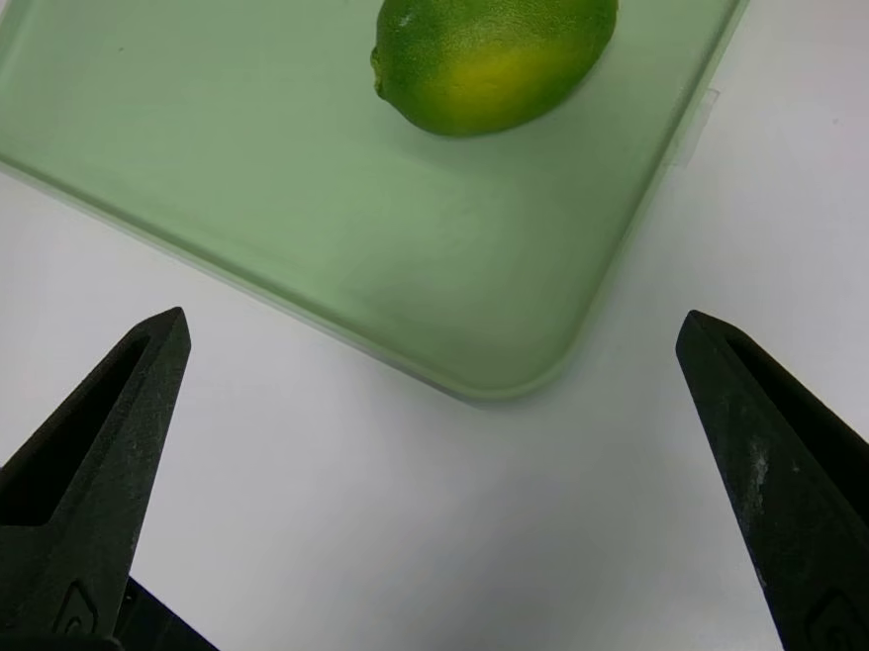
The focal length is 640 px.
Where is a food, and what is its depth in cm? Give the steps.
Location: (482, 60)
Edges: (373, 68), (590, 68)
Size in pixels = 590 − 373 = 217 px
Real size ≈ 7.6 cm
Depth = focal length × real size ÷ size in pixels = 640 × 7.6 ÷ 217 = 22.4 cm
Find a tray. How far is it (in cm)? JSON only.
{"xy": [187, 112], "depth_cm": 32.2}
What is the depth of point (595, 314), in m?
0.23
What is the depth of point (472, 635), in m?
0.23
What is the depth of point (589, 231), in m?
0.24
